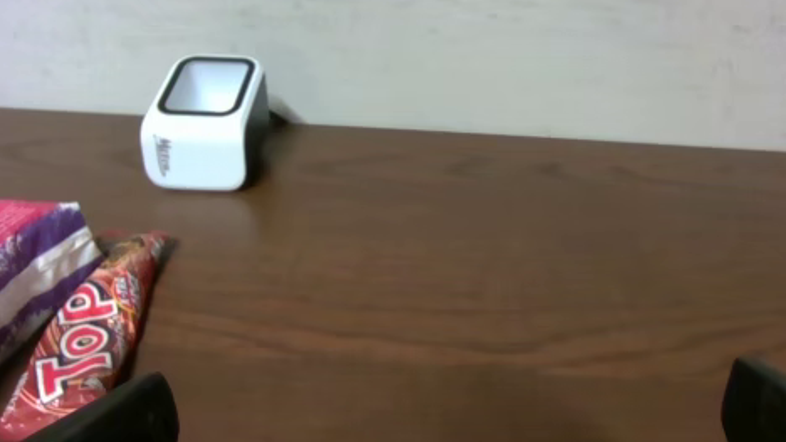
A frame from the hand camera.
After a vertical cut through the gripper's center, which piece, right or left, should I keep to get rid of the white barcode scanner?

Right

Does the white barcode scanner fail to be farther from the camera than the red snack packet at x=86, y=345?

No

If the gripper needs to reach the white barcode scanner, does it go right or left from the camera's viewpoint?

Left

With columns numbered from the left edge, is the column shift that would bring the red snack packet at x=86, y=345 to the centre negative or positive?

Positive

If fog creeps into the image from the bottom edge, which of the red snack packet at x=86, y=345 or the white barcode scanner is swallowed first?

The red snack packet

